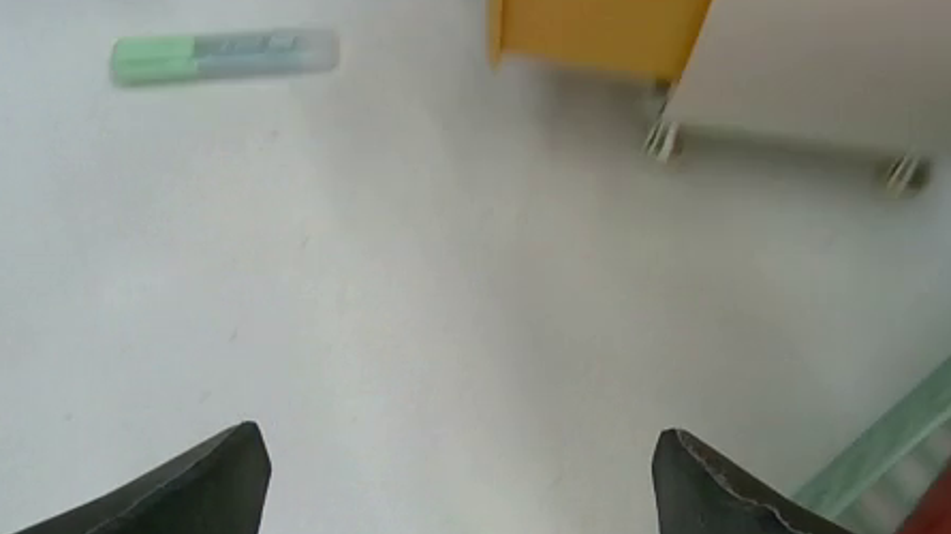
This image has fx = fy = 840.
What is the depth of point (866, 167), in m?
0.42
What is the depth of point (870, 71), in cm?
31.5
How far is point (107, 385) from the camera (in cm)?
39.4
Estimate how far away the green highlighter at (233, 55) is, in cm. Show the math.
Physical size ≈ 12.3 cm
Edges: (111, 63), (339, 49)
Size in pixels = √((339 − 111)² + (63 − 49)²) = 228 px
Depth = focal length × physical size ÷ size in pixels = 840 × 12.3 ÷ 228 = 45.3 cm
